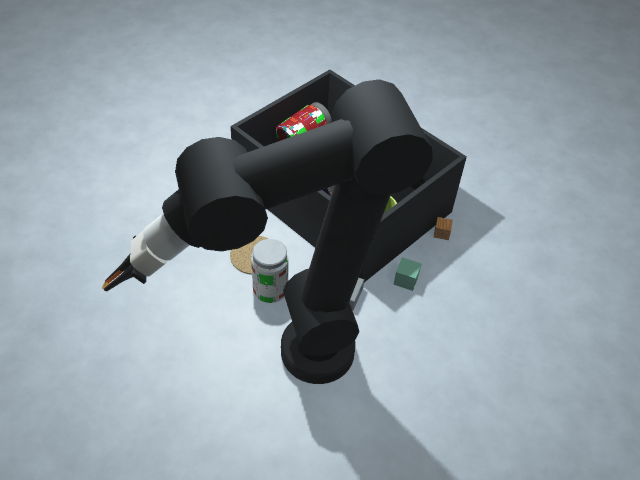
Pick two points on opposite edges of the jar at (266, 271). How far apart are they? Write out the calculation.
Physical span ≈ 6.6 cm
Endpoints: (252, 271), (287, 271)
Span in pixels = 287 - 252 = 35 px
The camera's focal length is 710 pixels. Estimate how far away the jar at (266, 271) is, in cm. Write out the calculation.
Distance from the camera = focal length · physical span / span in pixels = 710 · 6.6 / 35 = 133.9 cm
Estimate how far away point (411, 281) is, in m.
1.43
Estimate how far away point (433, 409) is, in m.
1.28
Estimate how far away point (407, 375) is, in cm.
132.3
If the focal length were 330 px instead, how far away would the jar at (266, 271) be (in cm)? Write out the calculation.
Distance from the camera = focal length · physical span / span in pixels = 330 · 6.6 / 35 = 62.2 cm
